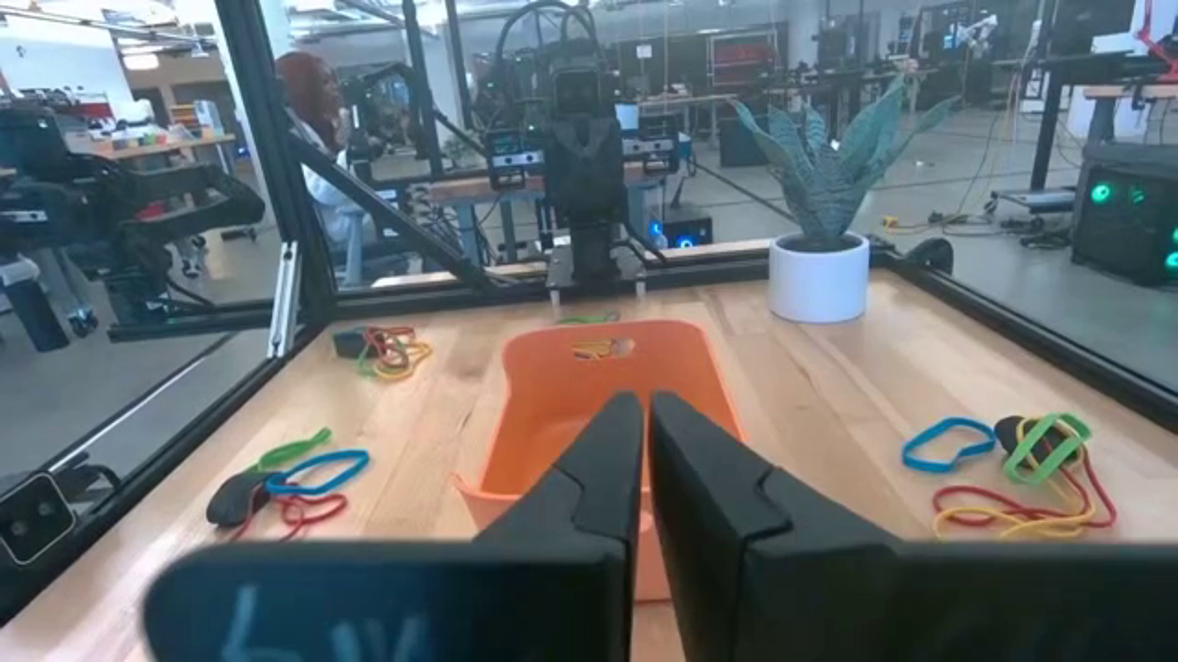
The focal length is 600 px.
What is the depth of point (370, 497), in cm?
40.6
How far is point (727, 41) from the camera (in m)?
3.55
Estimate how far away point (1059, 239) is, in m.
3.28
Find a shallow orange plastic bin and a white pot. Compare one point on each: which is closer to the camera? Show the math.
Shallow orange plastic bin: at (571, 365), depth ≈ 45.1 cm
White pot: at (816, 278), depth ≈ 58.8 cm
Depths: 45.1 < 58.8
Closer: shallow orange plastic bin
